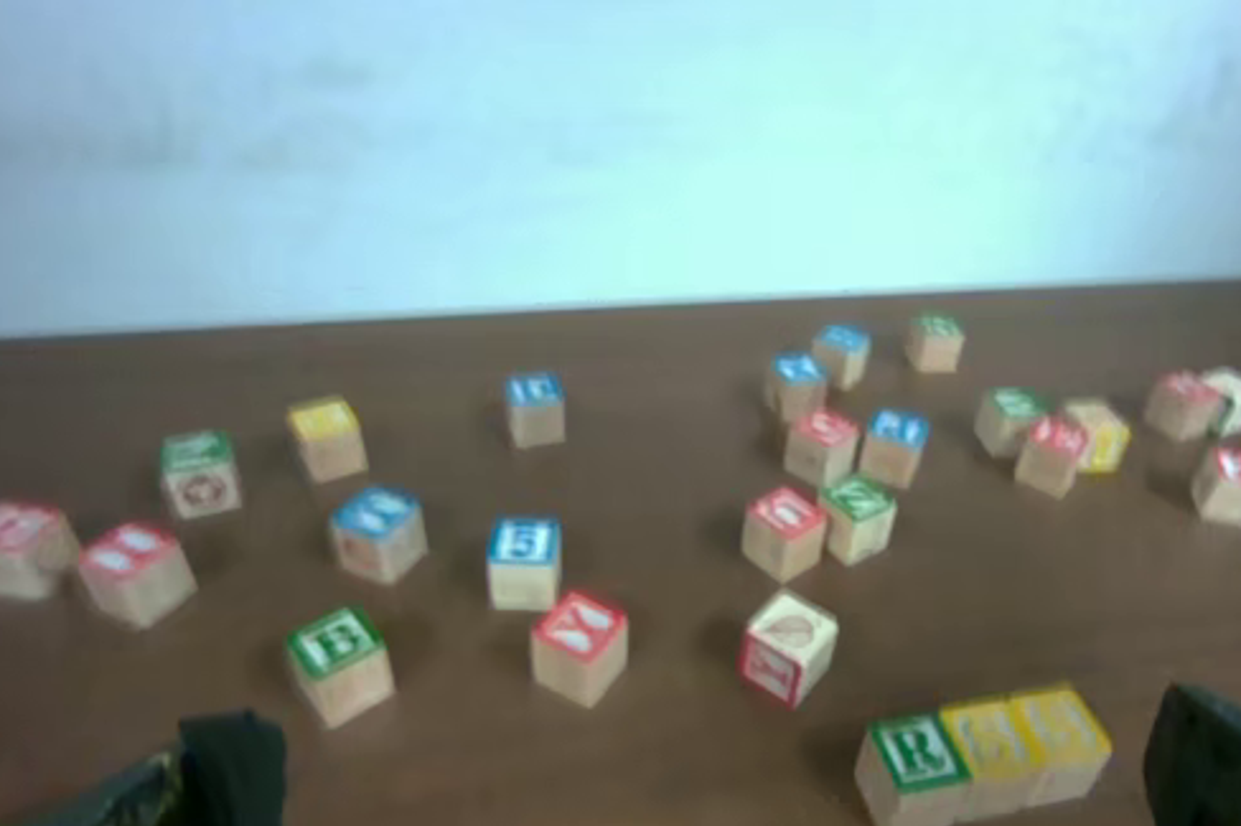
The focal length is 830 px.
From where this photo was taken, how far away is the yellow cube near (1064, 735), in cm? 32.1 centimeters
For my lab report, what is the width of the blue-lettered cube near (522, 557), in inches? 1.2 inches
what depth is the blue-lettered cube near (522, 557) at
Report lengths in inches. 15.0 inches
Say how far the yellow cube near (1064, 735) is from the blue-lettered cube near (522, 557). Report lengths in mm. 240 millimeters
